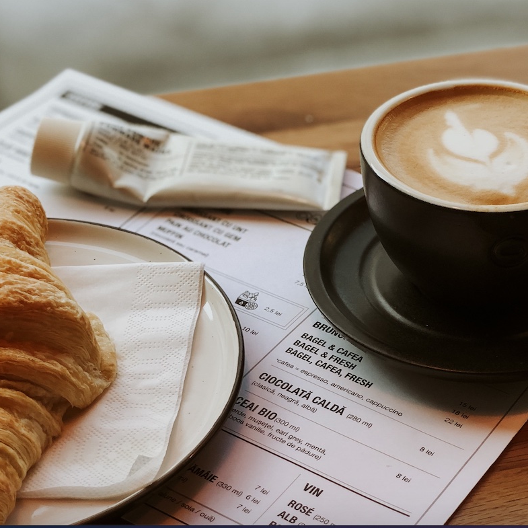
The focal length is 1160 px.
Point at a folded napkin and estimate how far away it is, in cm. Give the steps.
Pixel: (138, 384)
Edges: (89, 498), (162, 264)
Size in pixels = √((162 − 89)² + (498 − 264)²) = 245 px
Physical size ≈ 9.8 cm
Distance = focal length × physical size / size in pixels = 1160 × 9.8 / 245 = 46.4 cm
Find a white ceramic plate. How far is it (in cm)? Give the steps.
Pixel: (200, 371)
Edges: (144, 494), (159, 245)
Size in pixels = √((159 − 144)² + (494 − 245)²) = 249 px
Physical size ≈ 10.2 cm
Distance = focal length × physical size / size in pixels = 1160 × 10.2 / 249 = 47.5 cm
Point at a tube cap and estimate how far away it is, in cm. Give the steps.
Pixel: (56, 148)
Edges: (46, 177), (64, 120)
Size in pixels = √((64 − 46)² + (177 − 120)²) = 60 px
Physical size ≈ 3.1 cm
Distance = focal length × physical size / size in pixels = 1160 × 3.1 / 60 = 59.9 cm
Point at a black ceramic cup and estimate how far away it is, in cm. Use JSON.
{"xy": [479, 225], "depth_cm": 44.8}
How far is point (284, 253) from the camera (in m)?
0.562
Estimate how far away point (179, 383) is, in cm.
46.4
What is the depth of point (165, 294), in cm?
50.1
